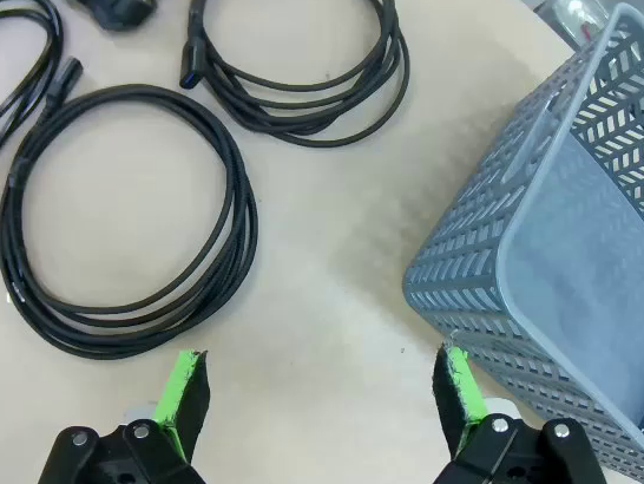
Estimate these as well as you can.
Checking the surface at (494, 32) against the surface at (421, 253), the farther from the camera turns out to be the surface at (494, 32).
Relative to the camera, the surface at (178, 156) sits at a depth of 25cm.
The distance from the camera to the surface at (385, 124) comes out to 28cm.
